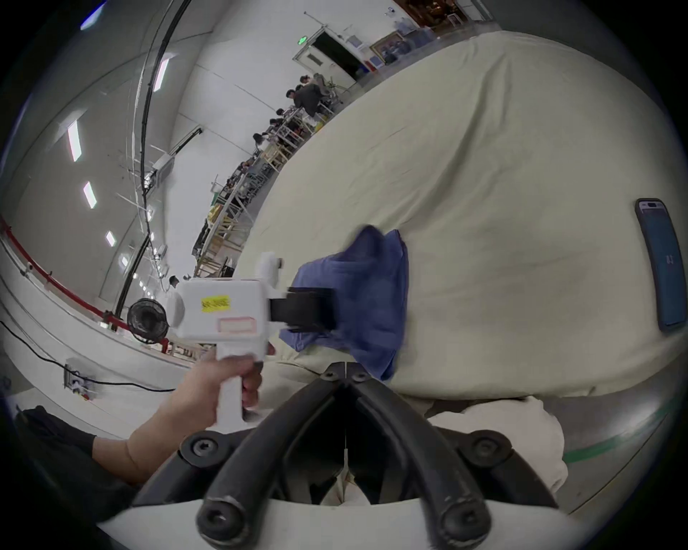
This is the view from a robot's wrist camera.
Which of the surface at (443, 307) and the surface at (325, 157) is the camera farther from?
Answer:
Looks like the surface at (325, 157).
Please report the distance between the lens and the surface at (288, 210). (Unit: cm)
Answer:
Roughly 81.5 centimeters.
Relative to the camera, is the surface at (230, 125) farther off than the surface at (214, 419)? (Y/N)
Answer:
Y.
